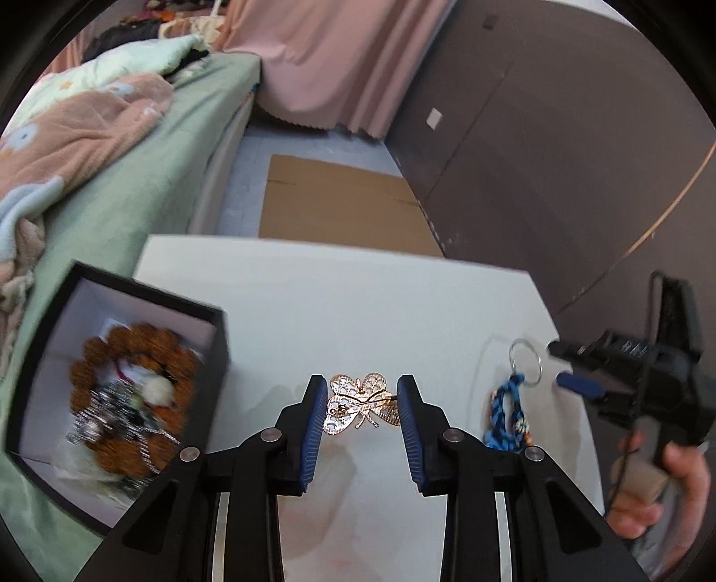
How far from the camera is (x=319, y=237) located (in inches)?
34.26

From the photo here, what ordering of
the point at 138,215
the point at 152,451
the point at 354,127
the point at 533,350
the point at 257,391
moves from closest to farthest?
the point at 152,451, the point at 257,391, the point at 138,215, the point at 533,350, the point at 354,127

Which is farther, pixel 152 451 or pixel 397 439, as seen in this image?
pixel 397 439

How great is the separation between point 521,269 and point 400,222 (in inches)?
20.81

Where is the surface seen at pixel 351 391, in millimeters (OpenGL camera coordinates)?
(-4, -39, -129)

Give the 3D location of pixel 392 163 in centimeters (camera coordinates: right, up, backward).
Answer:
(17.5, 81.2, -135.7)

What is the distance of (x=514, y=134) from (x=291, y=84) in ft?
3.288

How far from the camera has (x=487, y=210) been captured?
80.9 centimetres

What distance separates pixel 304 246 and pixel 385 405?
0.152m

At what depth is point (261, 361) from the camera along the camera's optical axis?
0.534 ft

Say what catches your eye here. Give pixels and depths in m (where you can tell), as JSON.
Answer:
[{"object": "white table", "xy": [335, 305], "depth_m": 0.205}, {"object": "green sheet", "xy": [134, 188]}, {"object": "gold butterfly brooch", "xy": [360, 405], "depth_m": 0.124}, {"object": "blue bracelet", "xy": [508, 417]}, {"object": "brown bead bracelet", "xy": [129, 390]}, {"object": "dark wall", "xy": [559, 134], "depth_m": 0.501}]

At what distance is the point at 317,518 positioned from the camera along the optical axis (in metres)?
0.123

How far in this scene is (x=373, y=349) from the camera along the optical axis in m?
0.196

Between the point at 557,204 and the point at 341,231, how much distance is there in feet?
2.272

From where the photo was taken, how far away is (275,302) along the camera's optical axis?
18.8 centimetres

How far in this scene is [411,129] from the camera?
3.938ft

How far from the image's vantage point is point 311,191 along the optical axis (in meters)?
0.988

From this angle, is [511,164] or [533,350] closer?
[533,350]
